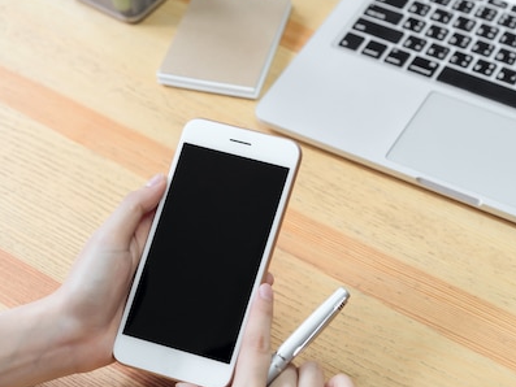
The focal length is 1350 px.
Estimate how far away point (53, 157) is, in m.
0.902
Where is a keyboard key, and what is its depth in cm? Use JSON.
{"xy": [498, 92], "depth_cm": 91.4}
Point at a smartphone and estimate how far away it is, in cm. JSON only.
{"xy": [206, 252], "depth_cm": 79.7}
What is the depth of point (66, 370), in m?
0.789
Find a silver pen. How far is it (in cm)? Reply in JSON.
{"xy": [274, 369], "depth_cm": 77.4}
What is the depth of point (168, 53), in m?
0.945
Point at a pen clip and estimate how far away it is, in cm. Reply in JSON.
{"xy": [321, 326], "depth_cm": 78.6}
